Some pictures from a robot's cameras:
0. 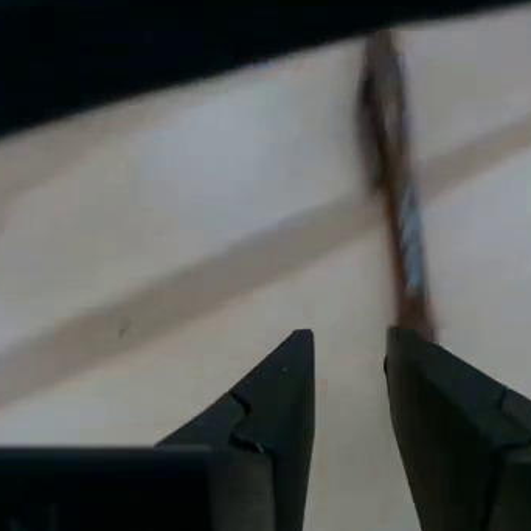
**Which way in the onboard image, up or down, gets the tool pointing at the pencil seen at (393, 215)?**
Up.

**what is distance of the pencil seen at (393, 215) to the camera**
152 mm.

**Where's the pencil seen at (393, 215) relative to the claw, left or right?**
Right.

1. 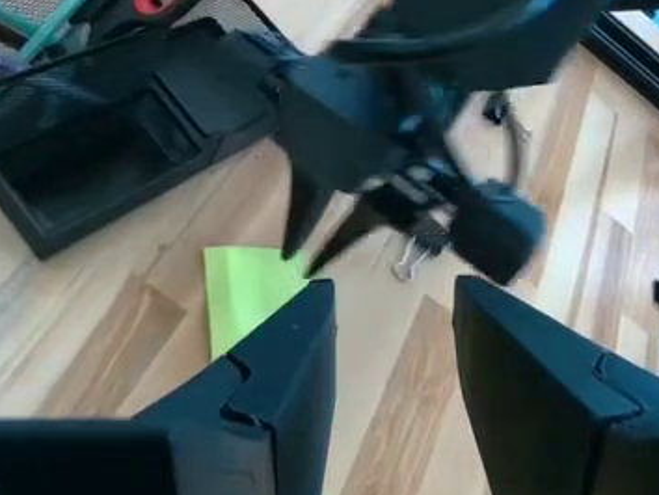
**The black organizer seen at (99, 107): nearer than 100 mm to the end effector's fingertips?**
Nope.

